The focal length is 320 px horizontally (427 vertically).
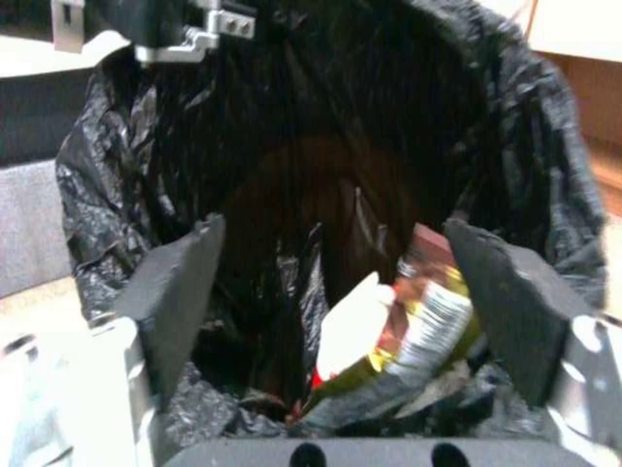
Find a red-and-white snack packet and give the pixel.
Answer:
[353,334]

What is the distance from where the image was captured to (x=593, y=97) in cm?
105.8

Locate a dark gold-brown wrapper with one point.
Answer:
(427, 311)

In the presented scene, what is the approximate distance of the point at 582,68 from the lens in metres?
1.056

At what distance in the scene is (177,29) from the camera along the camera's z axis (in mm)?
178

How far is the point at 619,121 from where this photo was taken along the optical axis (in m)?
1.017
